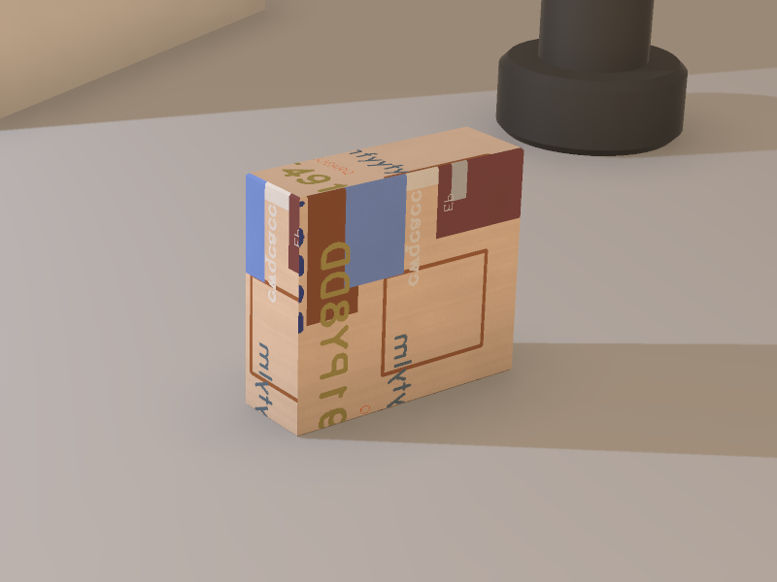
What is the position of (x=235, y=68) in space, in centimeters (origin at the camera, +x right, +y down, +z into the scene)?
(-7.9, -11.5, 98.7)

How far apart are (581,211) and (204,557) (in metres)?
0.32

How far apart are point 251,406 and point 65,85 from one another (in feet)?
1.21

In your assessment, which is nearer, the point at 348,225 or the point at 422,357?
the point at 348,225

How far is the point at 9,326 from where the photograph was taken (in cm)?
67.2

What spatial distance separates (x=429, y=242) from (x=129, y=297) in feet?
0.47

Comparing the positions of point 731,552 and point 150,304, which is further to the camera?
point 150,304

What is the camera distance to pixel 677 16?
1.12 m

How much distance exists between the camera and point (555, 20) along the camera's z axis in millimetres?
871

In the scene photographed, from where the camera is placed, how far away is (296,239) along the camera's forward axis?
22.60 inches

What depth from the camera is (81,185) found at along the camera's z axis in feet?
2.66

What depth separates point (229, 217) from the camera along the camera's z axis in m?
0.78

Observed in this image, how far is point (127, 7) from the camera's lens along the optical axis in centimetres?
97.5

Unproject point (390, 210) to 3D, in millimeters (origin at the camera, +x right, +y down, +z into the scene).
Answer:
(1, -25, 592)

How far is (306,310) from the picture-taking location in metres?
0.58

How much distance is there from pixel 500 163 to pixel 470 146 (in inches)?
0.46

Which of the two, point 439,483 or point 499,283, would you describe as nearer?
point 439,483
